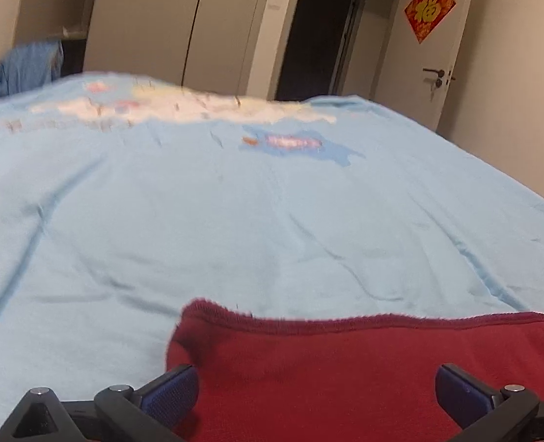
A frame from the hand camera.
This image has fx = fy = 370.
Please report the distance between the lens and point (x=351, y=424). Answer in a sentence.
The camera is separated from point (x=351, y=424) by 143 mm.

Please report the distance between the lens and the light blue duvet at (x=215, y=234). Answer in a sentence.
The camera is separated from the light blue duvet at (x=215, y=234) by 339 mm.

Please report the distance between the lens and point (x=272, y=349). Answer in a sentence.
The camera is separated from point (x=272, y=349) by 192 mm.

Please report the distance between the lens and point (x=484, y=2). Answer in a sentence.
The camera is separated from point (x=484, y=2) by 1961 mm.

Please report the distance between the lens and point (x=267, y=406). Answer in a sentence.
The camera is separated from point (x=267, y=406) by 158 mm.

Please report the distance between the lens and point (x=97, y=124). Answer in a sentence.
The camera is separated from point (x=97, y=124) by 757 mm.

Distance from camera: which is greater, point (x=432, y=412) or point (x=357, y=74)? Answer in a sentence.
Ranking point (x=432, y=412) and point (x=357, y=74) by depth, the farther comes out as point (x=357, y=74).

